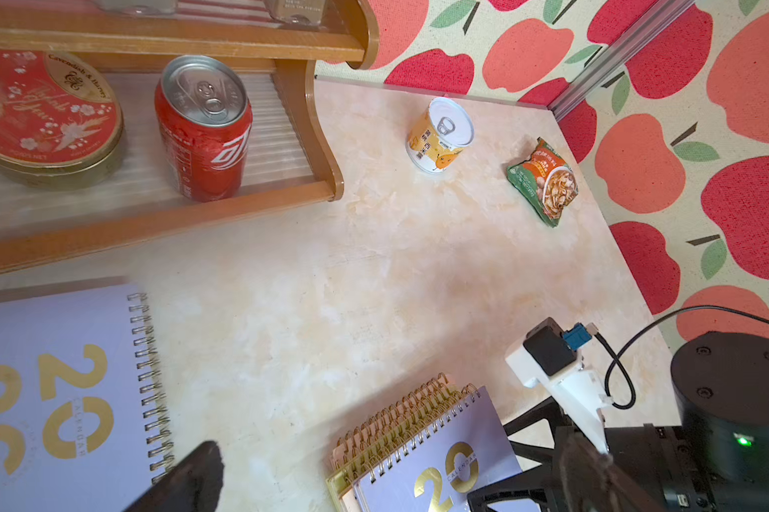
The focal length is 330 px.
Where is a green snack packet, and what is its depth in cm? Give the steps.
Position in the image: (543, 178)
Opposite edges: (526, 161), (567, 204)
Size in pixels = sqrt((567 - 526)^2 + (204 - 161)^2) = 59 px
Real size ≈ 10.5 cm
Depth = focal length * real size / size in pixels = 330 * 10.5 / 59 = 58.7 cm
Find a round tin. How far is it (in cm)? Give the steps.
Position in the image: (440, 135)
Opposite edges: (417, 120), (460, 152)
Size in pixels = sqrt((460 - 417)^2 + (152 - 120)^2) = 54 px
Real size ≈ 7.0 cm
Depth = focal length * real size / size in pixels = 330 * 7.0 / 54 = 42.8 cm
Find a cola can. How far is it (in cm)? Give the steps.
Position in the image: (204, 112)
Opposite edges: (162, 136), (252, 116)
Size in pixels = sqrt((252 - 162)^2 + (136 - 116)^2) = 92 px
Real size ≈ 6.4 cm
Depth = focal length * real size / size in pixels = 330 * 6.4 / 92 = 23.0 cm
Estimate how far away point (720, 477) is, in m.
0.193
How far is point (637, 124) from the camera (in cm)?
65.5
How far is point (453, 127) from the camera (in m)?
0.447
